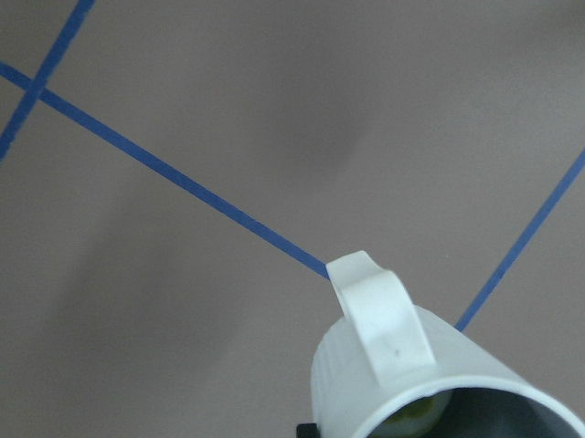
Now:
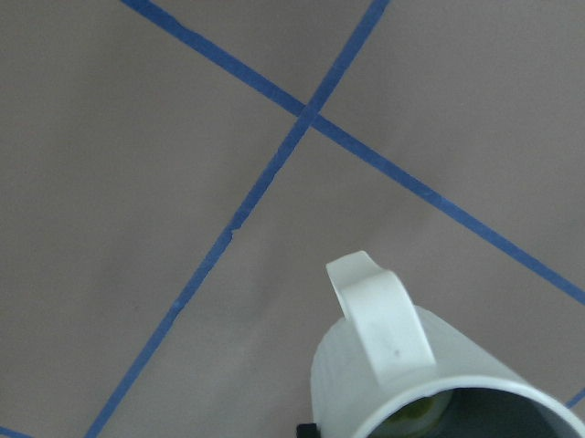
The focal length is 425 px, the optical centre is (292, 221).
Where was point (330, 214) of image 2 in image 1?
hidden
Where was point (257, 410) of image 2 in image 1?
out of view
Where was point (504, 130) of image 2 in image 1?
out of view
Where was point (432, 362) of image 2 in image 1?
moved
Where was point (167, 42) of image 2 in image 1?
hidden
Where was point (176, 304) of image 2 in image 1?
out of view
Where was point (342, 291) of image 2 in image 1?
moved
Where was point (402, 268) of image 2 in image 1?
out of view
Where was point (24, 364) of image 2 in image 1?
out of view
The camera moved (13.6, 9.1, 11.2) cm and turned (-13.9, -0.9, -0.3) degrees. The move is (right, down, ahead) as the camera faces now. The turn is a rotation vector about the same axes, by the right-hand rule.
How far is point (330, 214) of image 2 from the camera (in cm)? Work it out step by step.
In image 1: hidden, so can't triangulate
Depth by eye ~ 32.0 cm
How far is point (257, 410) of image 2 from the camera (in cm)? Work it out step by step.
In image 1: out of view, so can't triangulate
Depth by eye ~ 39.9 cm
